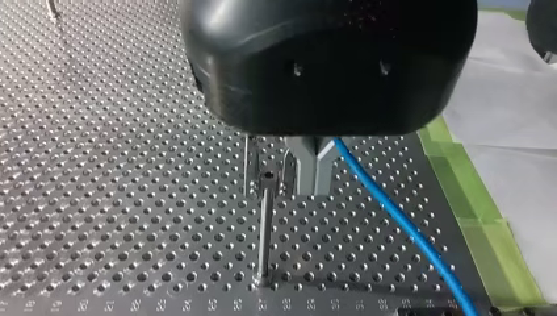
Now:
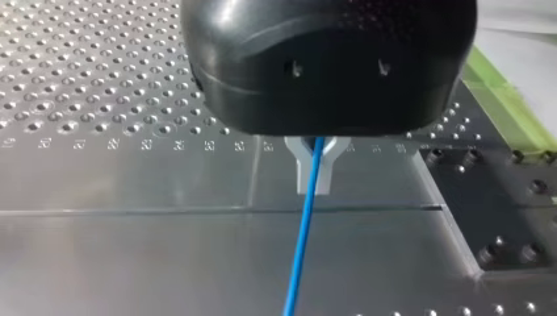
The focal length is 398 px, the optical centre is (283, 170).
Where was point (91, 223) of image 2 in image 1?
out of view
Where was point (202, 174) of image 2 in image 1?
out of view
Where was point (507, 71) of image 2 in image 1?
[504, 203]
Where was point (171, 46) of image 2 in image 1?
[192, 192]
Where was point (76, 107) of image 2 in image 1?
[110, 265]
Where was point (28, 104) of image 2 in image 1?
[73, 264]
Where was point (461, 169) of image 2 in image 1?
out of view
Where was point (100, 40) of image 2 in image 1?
[135, 189]
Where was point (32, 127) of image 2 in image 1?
[74, 288]
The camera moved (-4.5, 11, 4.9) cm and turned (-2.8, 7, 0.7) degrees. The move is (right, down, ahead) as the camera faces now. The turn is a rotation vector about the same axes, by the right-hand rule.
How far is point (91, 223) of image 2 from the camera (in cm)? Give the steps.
Same point in image 1: out of view, so can't triangulate
Estimated depth ~ 21.4 cm
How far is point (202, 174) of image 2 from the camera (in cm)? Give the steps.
Same point in image 1: out of view, so can't triangulate
Estimated depth ~ 24.9 cm
